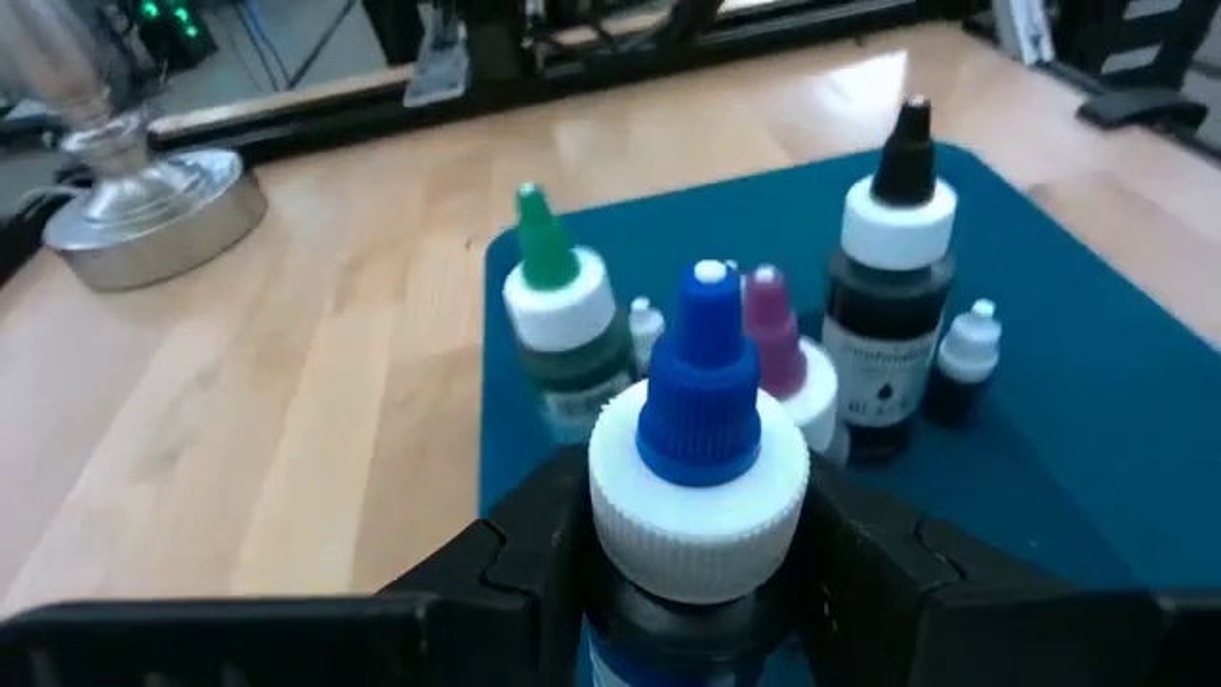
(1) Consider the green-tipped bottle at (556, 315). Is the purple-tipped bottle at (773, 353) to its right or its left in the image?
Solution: Right.
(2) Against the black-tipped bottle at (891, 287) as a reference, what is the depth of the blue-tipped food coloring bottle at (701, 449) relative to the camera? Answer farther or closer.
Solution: Closer.
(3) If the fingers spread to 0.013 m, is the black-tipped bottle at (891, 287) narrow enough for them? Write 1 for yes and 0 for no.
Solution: 0
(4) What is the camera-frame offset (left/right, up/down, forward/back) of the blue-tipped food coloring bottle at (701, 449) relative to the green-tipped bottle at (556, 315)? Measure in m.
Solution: Right by 0.025 m, down by 0.021 m and back by 0.076 m.
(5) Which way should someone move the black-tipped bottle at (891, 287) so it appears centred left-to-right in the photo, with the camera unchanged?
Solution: Left.
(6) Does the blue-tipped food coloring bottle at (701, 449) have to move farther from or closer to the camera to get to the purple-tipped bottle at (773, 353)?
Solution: Farther.
